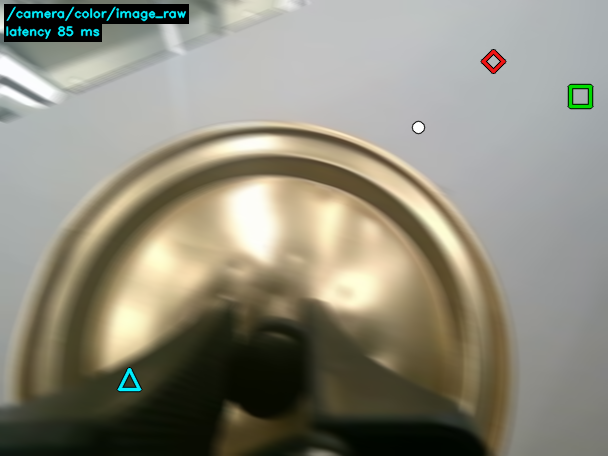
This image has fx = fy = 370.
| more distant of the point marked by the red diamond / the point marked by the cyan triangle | the point marked by the red diamond |
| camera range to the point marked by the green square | 15.6 inches |
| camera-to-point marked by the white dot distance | 14.8 inches |
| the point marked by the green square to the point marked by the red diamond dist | 4.1 inches |
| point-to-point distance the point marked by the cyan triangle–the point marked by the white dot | 14.2 inches |
